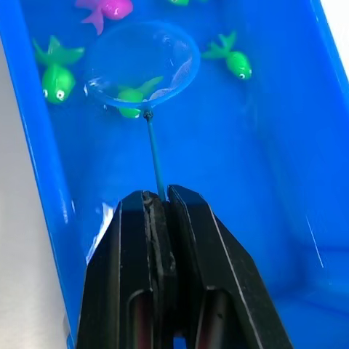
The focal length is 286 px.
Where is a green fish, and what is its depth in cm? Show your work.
Position in the image: (59, 78)
Opposite edges: (55, 37), (69, 94)
Apparent size = sqrt((69 - 55)**2 + (94 - 37)**2) = 59 px
Actual size ~ 3.6 cm
Depth = focal length * actual size / apparent size = 286 * 3.6 / 59 = 17.5 cm
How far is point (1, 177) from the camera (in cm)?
15.1
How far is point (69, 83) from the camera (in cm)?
16.4
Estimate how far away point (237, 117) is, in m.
0.20
